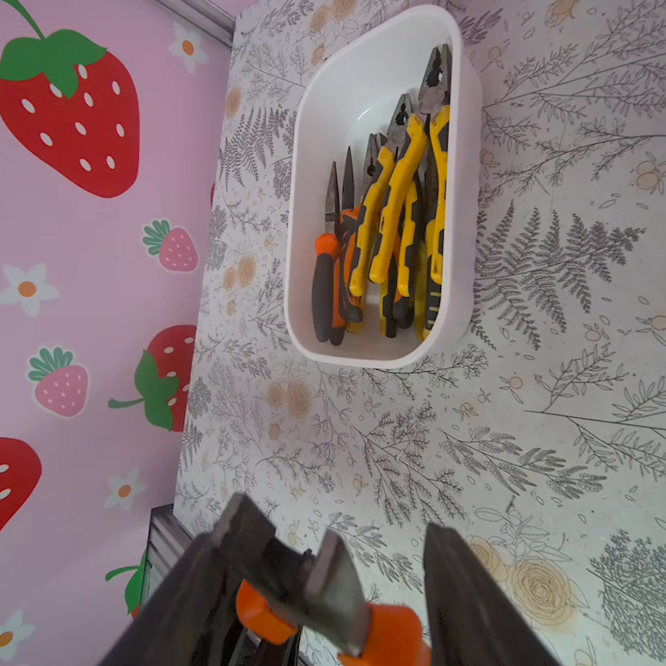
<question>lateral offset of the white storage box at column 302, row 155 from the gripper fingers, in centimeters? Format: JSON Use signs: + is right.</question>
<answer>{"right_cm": -2.1}</answer>
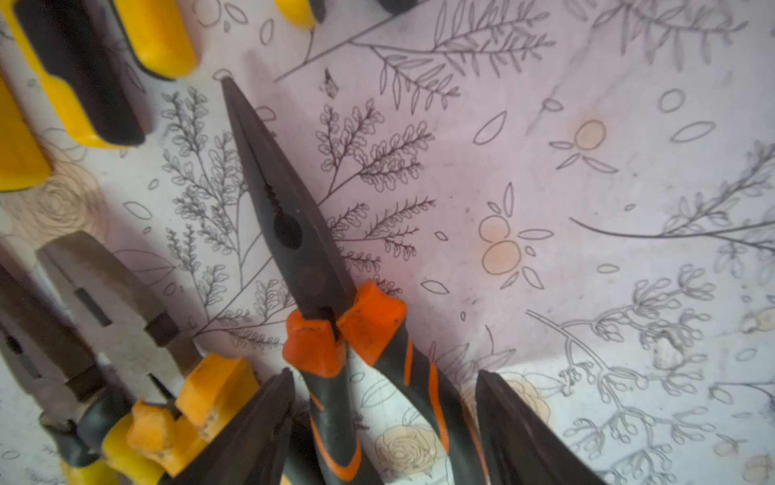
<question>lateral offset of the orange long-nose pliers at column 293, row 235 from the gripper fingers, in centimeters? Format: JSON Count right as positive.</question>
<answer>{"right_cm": -2.7}</answer>
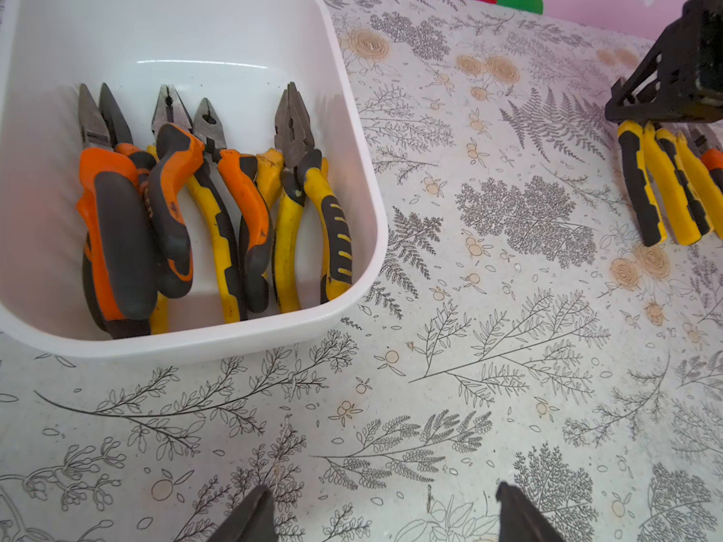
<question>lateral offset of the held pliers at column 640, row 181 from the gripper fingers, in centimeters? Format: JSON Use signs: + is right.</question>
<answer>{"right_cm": 22.2}</answer>
